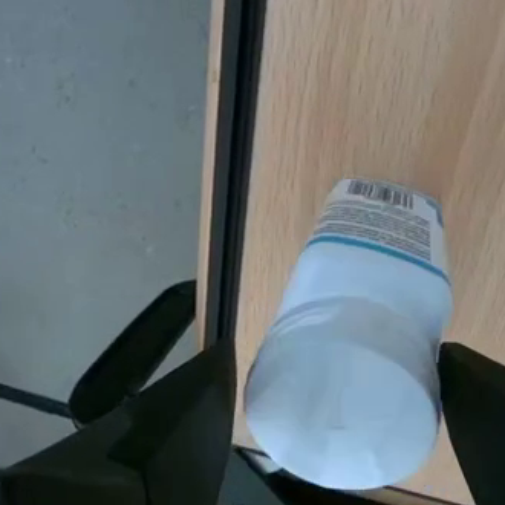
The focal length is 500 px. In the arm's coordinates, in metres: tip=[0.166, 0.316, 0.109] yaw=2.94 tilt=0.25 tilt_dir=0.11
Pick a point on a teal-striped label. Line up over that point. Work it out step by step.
Teal-striped label: pixel (378, 227)
Spot straight below the gripper: (345, 362)
Offset right in the picture ≈ 0.003 m
Offset up in the picture ≈ 0.024 m
Picture right, in the arm's axes = (cos(yaw), sin(yaw)) = (cos(2.94), sin(2.94)) = (-0.980, 0.200)
Picture up, in the arm's axes = (-sin(yaw), cos(yaw)) = (-0.200, -0.980)
Move = offset right × picture right + offset up × picture up = 0.003 × (-0.980, 0.200) + 0.024 × (-0.200, -0.980) = (-0.008, -0.023) m
New position = tip + move = (0.166, 0.316) + (-0.008, -0.023) = (0.158, 0.293) m
Length of the move = √((-0.008)² + (-0.023)²) = 0.024 m
Already lined up (within 0.02 m)? 0.024 ≥ 0.02, so no
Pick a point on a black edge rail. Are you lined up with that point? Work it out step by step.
Black edge rail: pixel (234, 164)
Spot straight below the gripper: (345, 362)
Offset right in the picture ≈ -0.051 m
Offset up in the picture ≈ 0.027 m
Picture right, in the arm's axes = (cos(yaw), sin(yaw)) = (cos(2.94), sin(2.94)) = (-0.980, 0.200)
Picture up, in the arm's axes = (-sin(yaw), cos(yaw)) = (-0.200, -0.980)
Move = offset right × picture right + offset up × picture up = -0.051 × (-0.980, 0.200) + 0.027 × (-0.200, -0.980) = (0.045, -0.037) m
New position = tip + move = (0.166, 0.316) + (0.045, -0.037) = (0.211, 0.279) m
Length of the move = √(0.045² + (-0.037)²) = 0.058 m
Lined up (within 0.02 m)? 0.058 ≥ 0.02, so no
